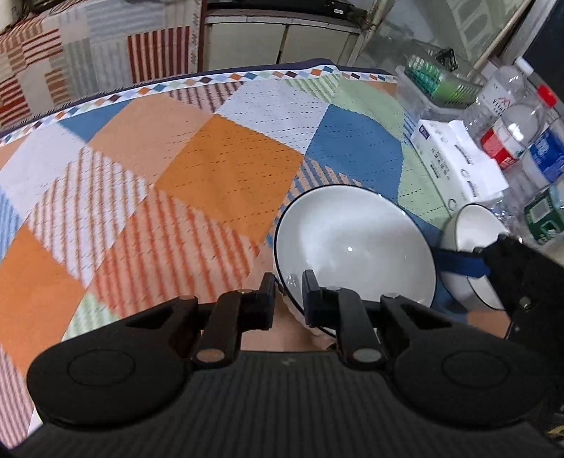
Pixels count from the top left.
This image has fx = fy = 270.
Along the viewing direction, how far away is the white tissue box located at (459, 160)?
28.0 cm.
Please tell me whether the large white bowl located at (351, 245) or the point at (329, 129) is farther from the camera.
The point at (329, 129).
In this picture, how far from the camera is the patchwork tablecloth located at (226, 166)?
26.5 cm.
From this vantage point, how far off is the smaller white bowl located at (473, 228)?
24.5 cm.
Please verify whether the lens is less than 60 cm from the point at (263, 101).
Yes.
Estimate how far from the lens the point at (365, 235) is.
20.8 cm.
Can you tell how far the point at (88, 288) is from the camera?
18.1 cm.
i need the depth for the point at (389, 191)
29.7 cm.
